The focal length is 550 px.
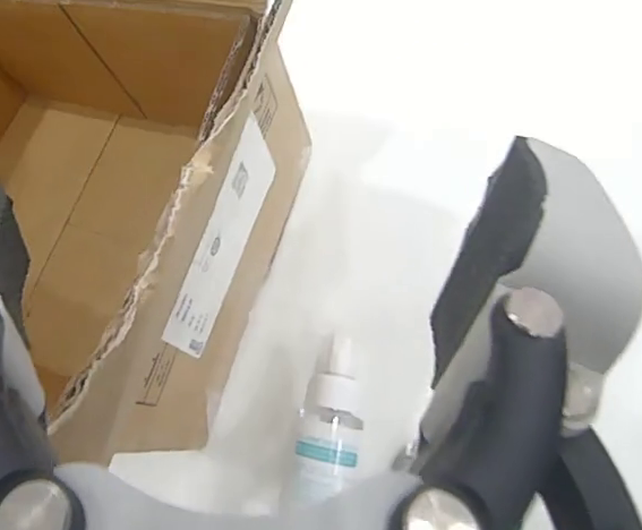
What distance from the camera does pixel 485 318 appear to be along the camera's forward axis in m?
0.09

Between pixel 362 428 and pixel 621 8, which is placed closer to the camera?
pixel 362 428

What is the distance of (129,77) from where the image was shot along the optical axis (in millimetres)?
378

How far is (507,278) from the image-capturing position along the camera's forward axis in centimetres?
9.3

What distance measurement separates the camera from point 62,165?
0.45 m

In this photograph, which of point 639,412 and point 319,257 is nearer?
point 639,412

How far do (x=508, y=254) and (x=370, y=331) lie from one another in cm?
29.9

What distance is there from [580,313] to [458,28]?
411 mm

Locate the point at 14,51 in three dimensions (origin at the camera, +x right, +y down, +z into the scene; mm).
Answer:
(-248, -166, 385)

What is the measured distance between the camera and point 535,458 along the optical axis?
0.08 m

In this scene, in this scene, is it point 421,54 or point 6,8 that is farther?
point 421,54

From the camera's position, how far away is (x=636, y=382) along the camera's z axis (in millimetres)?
358

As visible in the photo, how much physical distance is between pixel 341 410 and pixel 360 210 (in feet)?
0.47

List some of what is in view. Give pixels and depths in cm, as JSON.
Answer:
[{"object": "small white spray bottle", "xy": [326, 427], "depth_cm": 34.2}]

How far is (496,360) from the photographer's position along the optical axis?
0.08m

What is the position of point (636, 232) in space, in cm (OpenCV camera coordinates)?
(20.5, -2.1, 37.8)

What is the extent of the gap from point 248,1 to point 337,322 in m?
0.22

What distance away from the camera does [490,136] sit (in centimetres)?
41.3
